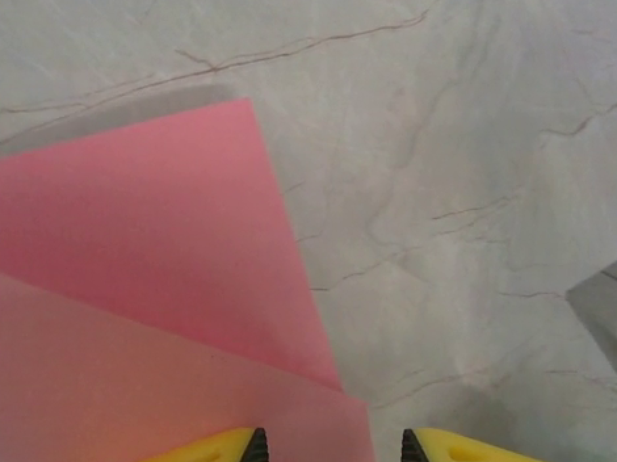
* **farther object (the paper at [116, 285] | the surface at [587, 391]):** the surface at [587, 391]
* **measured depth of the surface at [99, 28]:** 0.093 metres
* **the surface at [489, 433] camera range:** 0.139 metres
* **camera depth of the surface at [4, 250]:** 0.083 metres
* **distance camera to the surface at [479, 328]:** 0.139 metres
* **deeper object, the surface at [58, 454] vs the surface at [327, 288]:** the surface at [327, 288]
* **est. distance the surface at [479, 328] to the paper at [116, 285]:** 0.095 metres
